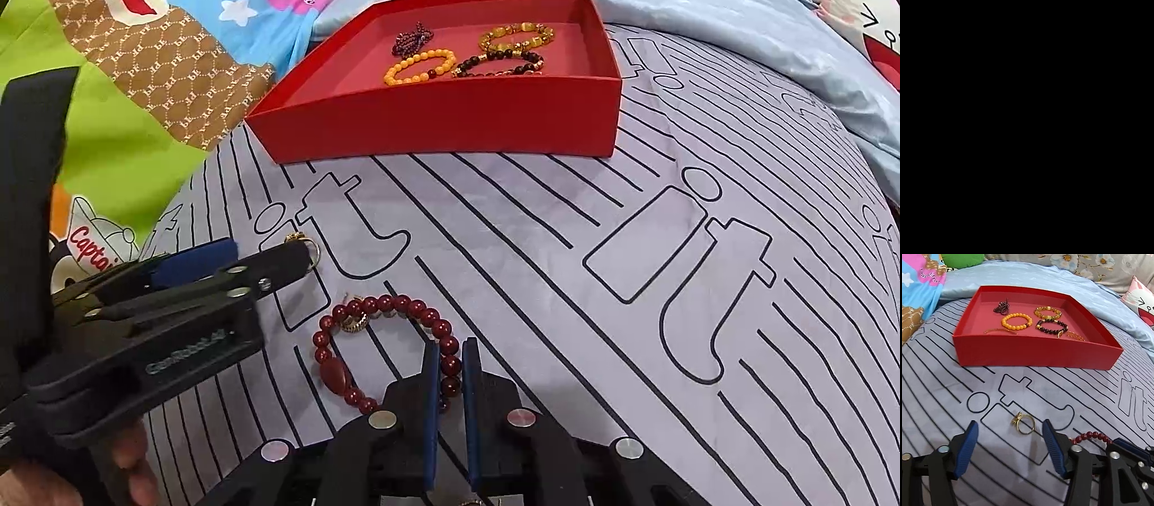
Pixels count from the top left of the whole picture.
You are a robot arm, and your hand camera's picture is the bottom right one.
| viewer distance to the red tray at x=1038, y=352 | 7 in |
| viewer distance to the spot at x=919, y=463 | 2 in |
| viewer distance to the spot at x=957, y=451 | 3 in |
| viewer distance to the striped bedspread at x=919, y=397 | 5 in |
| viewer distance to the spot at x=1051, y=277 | 22 in |
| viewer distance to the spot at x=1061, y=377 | 7 in |
